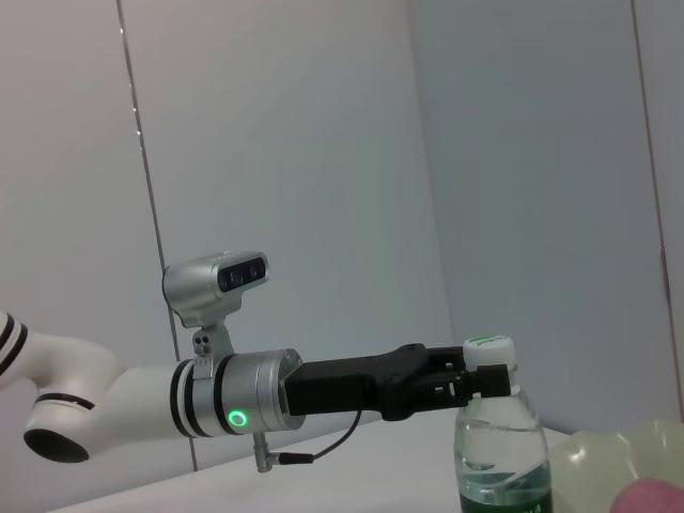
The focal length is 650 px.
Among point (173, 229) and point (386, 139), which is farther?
point (386, 139)

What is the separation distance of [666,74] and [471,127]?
0.295 m

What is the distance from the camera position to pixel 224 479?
76.0 cm

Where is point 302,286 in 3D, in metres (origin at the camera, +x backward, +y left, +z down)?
(-0.870, 0.062, 0.039)

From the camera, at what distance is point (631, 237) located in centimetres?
61.4

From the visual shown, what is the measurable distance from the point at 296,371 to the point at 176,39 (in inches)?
20.06

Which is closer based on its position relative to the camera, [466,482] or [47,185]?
[466,482]

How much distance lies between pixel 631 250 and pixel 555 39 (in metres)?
0.224

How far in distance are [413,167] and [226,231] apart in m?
0.286

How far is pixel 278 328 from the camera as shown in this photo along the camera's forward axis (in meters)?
0.858

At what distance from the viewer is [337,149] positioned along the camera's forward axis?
885 mm

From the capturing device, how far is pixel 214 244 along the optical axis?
2.699 feet

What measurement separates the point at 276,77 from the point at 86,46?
0.752ft

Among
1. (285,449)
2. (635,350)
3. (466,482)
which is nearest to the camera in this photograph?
(466,482)

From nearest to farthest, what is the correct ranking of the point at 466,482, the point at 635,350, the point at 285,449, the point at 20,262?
the point at 466,482
the point at 635,350
the point at 20,262
the point at 285,449

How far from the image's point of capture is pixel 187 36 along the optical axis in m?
0.807

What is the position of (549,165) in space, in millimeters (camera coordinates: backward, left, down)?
(-698, -215, -100)

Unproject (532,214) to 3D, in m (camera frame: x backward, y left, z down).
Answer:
(-0.740, -0.209, -0.050)

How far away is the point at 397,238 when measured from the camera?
3.032 ft

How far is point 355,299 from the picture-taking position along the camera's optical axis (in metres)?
0.901

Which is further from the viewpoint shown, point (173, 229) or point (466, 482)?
point (173, 229)

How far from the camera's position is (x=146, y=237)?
0.792 metres

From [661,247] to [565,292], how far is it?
14.5cm
